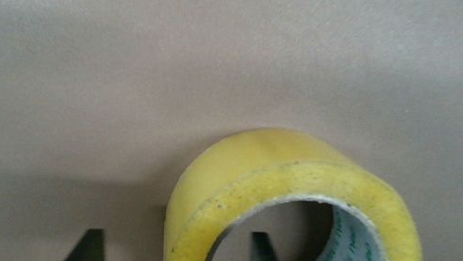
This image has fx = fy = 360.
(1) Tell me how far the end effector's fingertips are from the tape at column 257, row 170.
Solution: 6.4 centimetres.
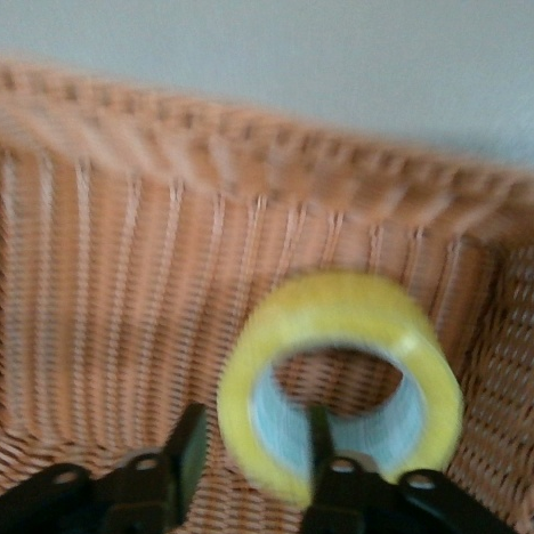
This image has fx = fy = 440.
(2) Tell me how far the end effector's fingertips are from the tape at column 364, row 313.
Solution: 7.0 centimetres.
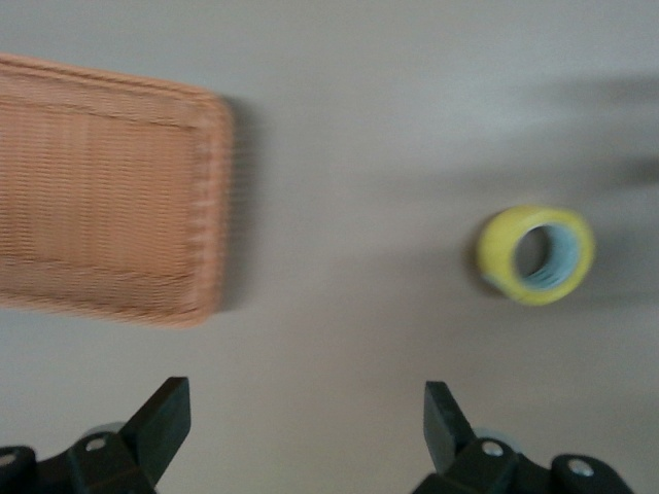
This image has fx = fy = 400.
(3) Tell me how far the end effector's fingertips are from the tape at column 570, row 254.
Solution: 40.1 centimetres.
